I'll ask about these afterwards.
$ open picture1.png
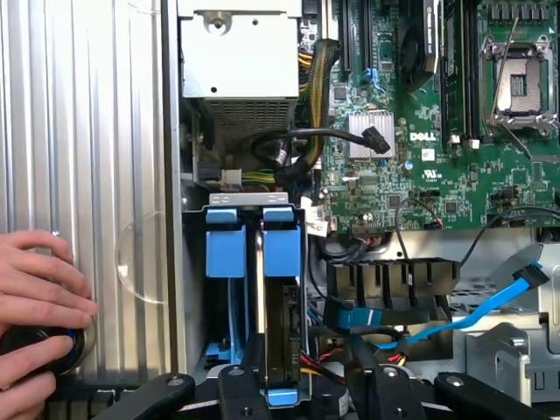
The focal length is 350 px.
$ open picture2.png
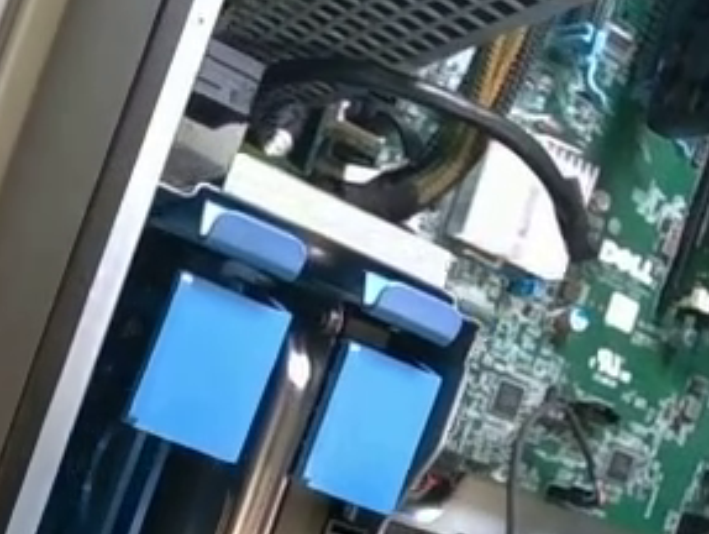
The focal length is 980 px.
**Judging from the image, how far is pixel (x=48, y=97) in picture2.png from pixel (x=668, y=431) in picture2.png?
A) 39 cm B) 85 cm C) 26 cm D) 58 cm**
C

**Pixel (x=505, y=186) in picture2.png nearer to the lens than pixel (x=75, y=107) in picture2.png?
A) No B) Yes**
A

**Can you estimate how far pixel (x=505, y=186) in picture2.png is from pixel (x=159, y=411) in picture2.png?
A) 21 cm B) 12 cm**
A

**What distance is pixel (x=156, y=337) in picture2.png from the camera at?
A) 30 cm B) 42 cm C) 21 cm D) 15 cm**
D

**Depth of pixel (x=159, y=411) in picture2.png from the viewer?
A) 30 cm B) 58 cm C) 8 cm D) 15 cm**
D

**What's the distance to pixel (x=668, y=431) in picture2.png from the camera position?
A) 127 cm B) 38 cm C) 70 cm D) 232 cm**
B

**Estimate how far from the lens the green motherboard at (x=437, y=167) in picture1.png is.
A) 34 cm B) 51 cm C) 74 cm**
A

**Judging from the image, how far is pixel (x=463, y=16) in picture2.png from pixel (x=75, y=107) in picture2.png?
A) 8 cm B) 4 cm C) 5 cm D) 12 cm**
A

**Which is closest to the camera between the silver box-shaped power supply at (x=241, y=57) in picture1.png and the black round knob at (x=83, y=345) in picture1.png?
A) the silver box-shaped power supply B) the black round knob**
A

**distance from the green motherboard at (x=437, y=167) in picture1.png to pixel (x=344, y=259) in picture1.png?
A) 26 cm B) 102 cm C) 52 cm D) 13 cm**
D

